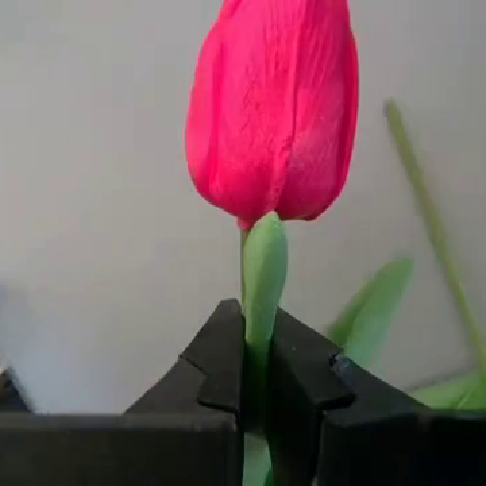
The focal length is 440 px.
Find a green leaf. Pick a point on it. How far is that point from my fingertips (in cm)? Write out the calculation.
Where the fingertips would meet: at (242, 324), depth ≈ 11.0 cm
Green leaf: at (358, 330), depth ≈ 23.6 cm
Forward = object depth - fingertip depth = 23.6 - 11.0 = 12.6 cm
Right of the fingertips ≈ 7.5 cm
Down from the fingertips ≈ 2.6 cm
Straight-line distance = √(forward² + right² + down²) = √(12.6² + 7.5² + 2.6²) = 14.9 cm
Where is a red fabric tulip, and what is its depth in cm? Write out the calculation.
Position in the image: (272, 119)
Opposite edges: (188, 114), (355, 114)
Apparent span = 355 - 188 = 167 px
Real span ≈ 3.0 cm
Distance from the camera = focal length · real span / apparent span = 440 · 3.0 / 167 = 7.9 cm
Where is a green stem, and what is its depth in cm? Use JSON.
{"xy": [436, 230], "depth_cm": 22.7}
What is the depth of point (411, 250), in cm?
23.1
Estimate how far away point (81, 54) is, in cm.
28.9
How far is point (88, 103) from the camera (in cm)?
28.6
